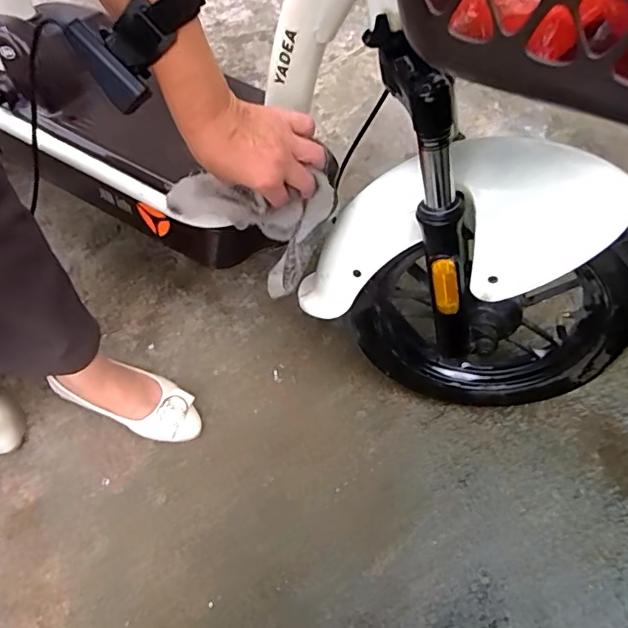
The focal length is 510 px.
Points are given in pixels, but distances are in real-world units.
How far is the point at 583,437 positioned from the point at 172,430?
0.60 metres

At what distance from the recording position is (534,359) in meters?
0.69

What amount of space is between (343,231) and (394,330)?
18.5 centimetres

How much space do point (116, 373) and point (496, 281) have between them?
532mm

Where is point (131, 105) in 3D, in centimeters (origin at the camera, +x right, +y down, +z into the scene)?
(-14.7, -16.8, 41.0)

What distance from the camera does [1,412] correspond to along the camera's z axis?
78.3 cm

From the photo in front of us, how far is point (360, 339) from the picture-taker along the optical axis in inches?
27.21

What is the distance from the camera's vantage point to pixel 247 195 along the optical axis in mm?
510

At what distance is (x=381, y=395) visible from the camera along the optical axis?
779mm

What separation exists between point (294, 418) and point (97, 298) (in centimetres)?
41.3

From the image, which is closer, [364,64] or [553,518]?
[553,518]

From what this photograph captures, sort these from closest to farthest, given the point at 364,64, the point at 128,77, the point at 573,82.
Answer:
the point at 573,82, the point at 128,77, the point at 364,64

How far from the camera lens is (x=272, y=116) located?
18.06 inches

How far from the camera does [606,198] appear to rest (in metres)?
0.49

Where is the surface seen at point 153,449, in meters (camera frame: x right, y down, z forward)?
(-0.241, 0.203, 0.764)

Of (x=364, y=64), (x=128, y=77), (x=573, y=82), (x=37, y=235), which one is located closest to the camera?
(x=573, y=82)

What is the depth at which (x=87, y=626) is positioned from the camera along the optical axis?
656 mm

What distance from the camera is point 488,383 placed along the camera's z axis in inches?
28.49

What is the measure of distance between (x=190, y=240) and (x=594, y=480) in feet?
2.11

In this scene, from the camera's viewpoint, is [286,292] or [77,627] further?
[77,627]

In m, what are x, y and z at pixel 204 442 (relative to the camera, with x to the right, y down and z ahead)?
(-0.163, 0.192, 0.762)

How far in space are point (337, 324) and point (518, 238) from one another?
375 millimetres

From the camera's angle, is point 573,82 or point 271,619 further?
point 271,619
